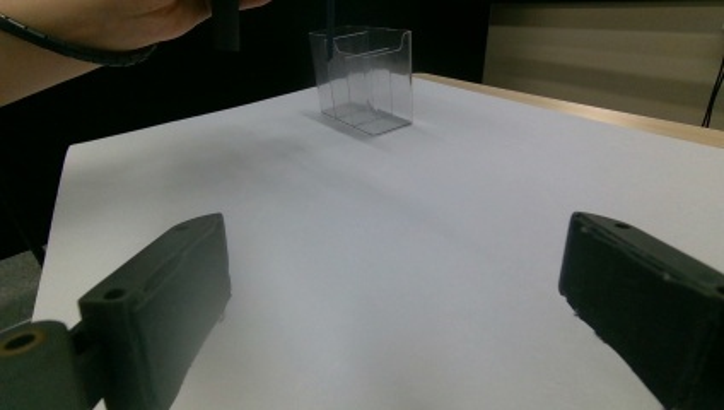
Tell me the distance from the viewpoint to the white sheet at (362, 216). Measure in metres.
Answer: Maybe 0.282 m.
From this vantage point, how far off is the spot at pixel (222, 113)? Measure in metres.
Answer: About 0.549 m from the camera.
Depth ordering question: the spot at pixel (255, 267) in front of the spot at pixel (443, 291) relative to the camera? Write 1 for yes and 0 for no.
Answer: 0
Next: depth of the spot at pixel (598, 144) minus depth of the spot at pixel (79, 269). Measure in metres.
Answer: Something like 0.080 m.
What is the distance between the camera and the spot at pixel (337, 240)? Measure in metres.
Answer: Its depth is about 0.259 m.
